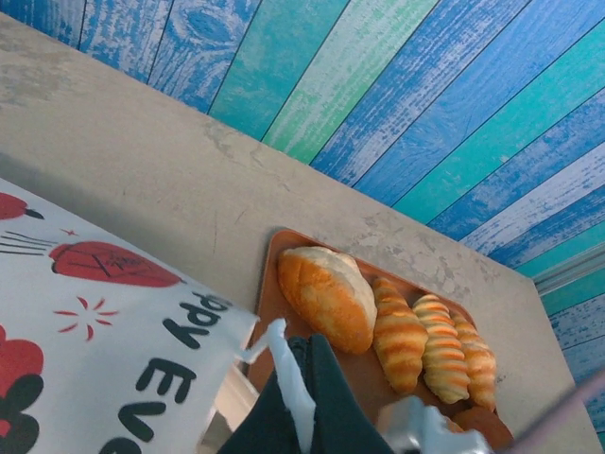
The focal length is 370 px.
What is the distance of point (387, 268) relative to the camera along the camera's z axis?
1.922 ft

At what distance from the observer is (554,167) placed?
0.643 meters

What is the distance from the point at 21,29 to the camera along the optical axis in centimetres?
45.9

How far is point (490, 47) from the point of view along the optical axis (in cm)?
49.7

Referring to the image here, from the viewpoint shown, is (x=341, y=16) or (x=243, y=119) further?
(x=243, y=119)

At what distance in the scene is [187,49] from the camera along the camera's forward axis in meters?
0.509

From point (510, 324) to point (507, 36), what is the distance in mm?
497

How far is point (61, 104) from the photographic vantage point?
42.9 cm

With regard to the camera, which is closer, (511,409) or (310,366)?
(310,366)

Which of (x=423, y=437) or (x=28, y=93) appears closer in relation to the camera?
(x=423, y=437)

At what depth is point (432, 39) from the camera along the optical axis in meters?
0.492

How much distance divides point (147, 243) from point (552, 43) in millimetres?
574

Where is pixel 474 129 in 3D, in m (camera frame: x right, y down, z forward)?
(0.274, -0.158, 0.591)

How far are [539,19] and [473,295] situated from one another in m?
0.443

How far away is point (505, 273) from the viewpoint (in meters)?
0.793

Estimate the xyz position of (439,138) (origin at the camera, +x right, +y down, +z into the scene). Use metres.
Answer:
(0.222, -0.146, 0.606)

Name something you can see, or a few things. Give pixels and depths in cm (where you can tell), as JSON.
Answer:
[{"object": "table", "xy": [142, 170], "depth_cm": 43.7}, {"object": "bag", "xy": [85, 312]}, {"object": "pale bun", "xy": [326, 298], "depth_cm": 41.3}]

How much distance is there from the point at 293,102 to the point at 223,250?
265mm
